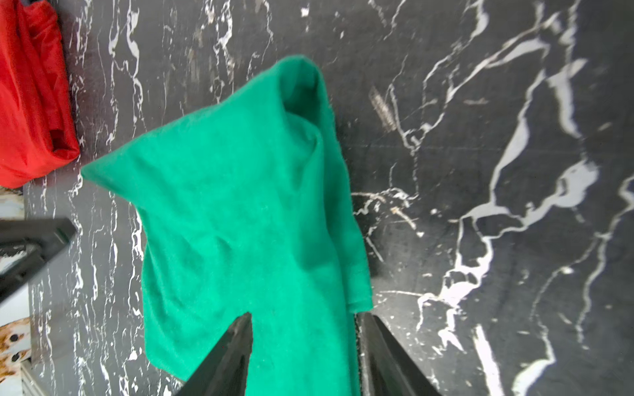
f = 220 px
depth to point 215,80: 7.8 in
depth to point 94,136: 11.8 in
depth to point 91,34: 11.2 in
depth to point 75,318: 14.7 in
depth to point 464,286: 5.0 in
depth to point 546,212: 4.3 in
